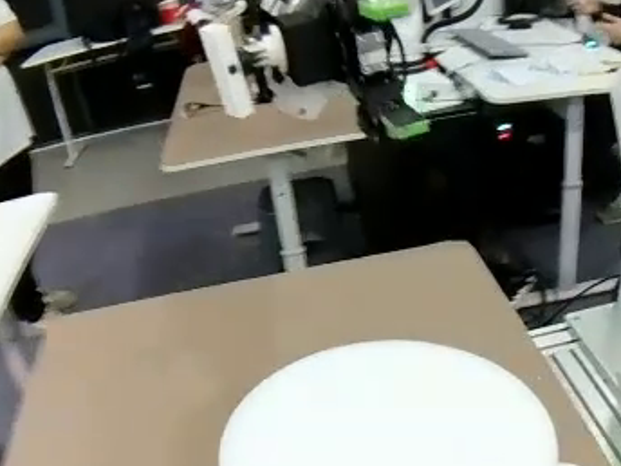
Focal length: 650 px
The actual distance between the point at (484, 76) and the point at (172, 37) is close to 2.56 m.
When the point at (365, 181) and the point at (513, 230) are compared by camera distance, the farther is the point at (513, 230).
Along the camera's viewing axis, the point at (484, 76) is 1.84 m out.
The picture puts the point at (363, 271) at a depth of 0.86 m.
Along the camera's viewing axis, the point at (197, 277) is 2.69 m out.
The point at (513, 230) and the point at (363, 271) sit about 1.78 m from each other.
